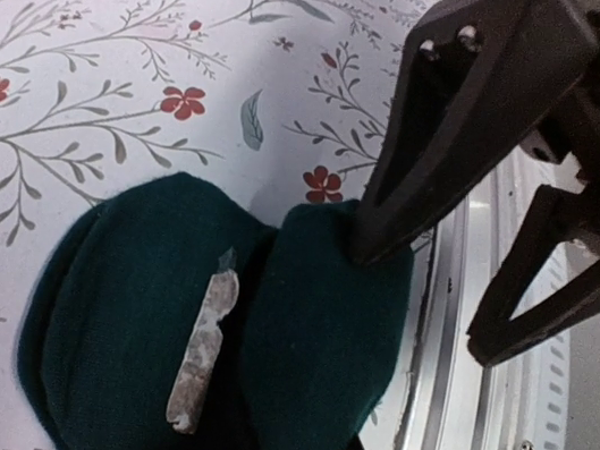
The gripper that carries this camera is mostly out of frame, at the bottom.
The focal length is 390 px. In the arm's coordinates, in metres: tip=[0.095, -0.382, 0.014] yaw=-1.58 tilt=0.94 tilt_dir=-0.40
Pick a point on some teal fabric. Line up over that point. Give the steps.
Teal fabric: pixel (322, 332)
Going straight down, the gripper lands at: (304, 435)
Error right in the image ≈ -0.006 m (as if seen from straight overhead; perspective puts the point's pixel right of the landing spot)
Error up in the image ≈ 0.025 m
Image right, in the arm's axes = (cos(yaw), sin(yaw)) = (cos(-1.58), sin(-1.58)) = (-0.009, -1.000)
Image up, in the arm's axes = (-sin(yaw), cos(yaw)) = (1.000, -0.009)
Move = error right * image right + error up * image up = -0.006 * (-0.009, -1.000) + 0.025 * (1.000, -0.009) = (0.025, 0.006) m
Target = tip + move = (0.095, -0.382) + (0.025, 0.006) = (0.120, -0.376) m
Length of the move = sqrt(0.025^2 + 0.006^2) = 0.026 m
Lined up before moving (within 0.02 m)? 0.026 >= 0.02, so no
